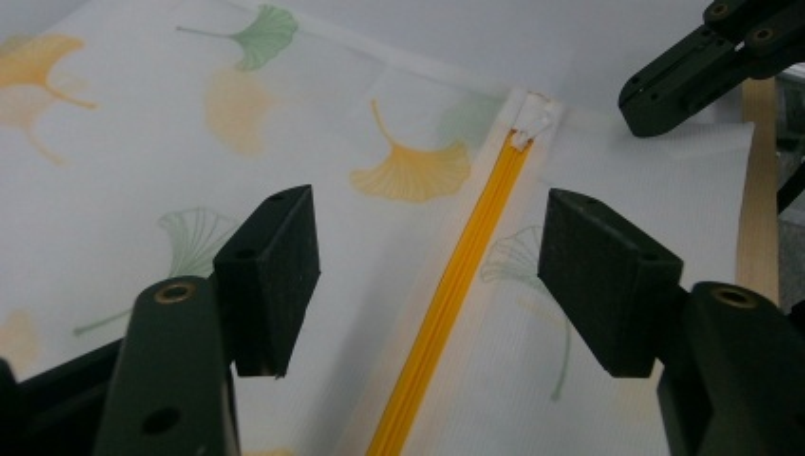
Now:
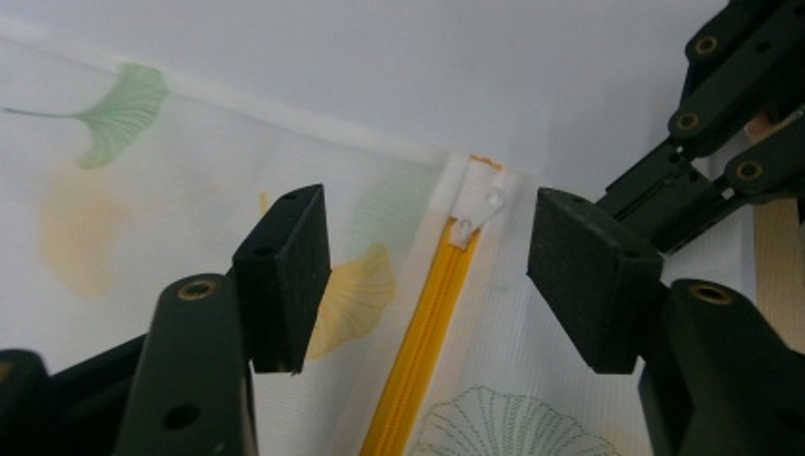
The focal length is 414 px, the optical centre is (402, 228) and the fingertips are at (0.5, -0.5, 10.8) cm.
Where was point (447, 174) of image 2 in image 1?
[509, 101]
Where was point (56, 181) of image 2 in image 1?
[218, 77]
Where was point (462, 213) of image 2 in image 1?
[521, 127]
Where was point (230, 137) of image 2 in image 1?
[346, 63]
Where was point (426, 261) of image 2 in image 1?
[492, 159]
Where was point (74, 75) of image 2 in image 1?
[227, 9]
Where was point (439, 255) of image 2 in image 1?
[503, 154]
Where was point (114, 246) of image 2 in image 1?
[263, 123]
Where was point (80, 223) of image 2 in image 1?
[238, 106]
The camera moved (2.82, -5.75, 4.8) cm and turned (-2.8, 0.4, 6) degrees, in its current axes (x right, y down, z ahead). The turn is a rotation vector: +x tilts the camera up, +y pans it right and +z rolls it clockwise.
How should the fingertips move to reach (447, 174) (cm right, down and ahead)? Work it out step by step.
Match in image 1: (509, 101)
Lens distortion: small
With the camera's turn undone = (509, 101) rotated by (2.8, -0.4, -6) degrees = (493, 68)
Parallax in y = 68 - 174 = -106 px
Pixels from centre = 68 - 228 = -160 px
Depth = (focal length × move down - pixels from centre × move ahead) / parallax = (414 × (-5.75) - (-160) × 4.8) / (-106) = (-2380.5 - (-768)) / (-106) = -1612.5 / (-106) = 15.2 cm
Right of the camera = (x - centre x) × depth / focal length = (447 - 402) × 15.2 / 414 = 1.7 cm
Down from the camera = (y - centre y) × depth / focal length = (174 - 228) × 15.2 / 414 = -2.0 cm
From the fingertips = (right, down, depth) - fingertips = (1.7, -2.0, 15.2) - (0.5, -0.5, 10.8) = (1.2, -1.5, 4.4) cm
Between the fingers? no
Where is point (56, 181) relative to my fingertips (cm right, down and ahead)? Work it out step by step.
Match in image 1: (218, 77)
Lens distortion: small
With the camera's turn undone = (218, 77) rotated by (2.8, -0.4, -6) degrees = (195, 74)
Parallax in x = 195 - 56 = 139 px
Pixels from centre = 195 - 402 = -207 px
Depth = (focal length × move right - pixels from centre × move ahead) / parallax = (414 × 2.82 - (-207) × 4.8) / 139 = (1167.48 - (-993.6)) / 139 = 2161.08 / 139 = 15.5 cm
Right of the camera ≈ -13.2 cm
Down from the camera ≈ -1.8 cm
From the fingertips = (right, down, depth) - fingertips = (-13.2, -1.8, 15.5) - (0.5, -0.5, 10.8) = (-13.7, -1.3, 4.7) cm
Between the fingers? no
